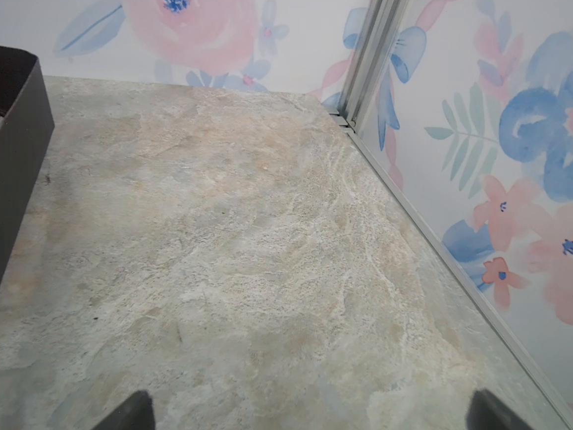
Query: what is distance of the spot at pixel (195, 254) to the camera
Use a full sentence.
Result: From the lens, the spot at pixel (195, 254) is about 25.2cm away.
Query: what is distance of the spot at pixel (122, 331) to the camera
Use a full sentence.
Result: From the lens, the spot at pixel (122, 331) is about 20.3cm away.
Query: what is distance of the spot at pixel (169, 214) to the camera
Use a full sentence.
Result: From the lens, the spot at pixel (169, 214) is about 27.3cm away.
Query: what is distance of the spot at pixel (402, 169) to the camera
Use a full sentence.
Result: From the lens, the spot at pixel (402, 169) is about 45.2cm away.
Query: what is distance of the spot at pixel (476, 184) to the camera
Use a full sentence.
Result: From the lens, the spot at pixel (476, 184) is about 34.9cm away.
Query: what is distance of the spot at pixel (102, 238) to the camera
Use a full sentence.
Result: From the lens, the spot at pixel (102, 238) is about 24.4cm away.
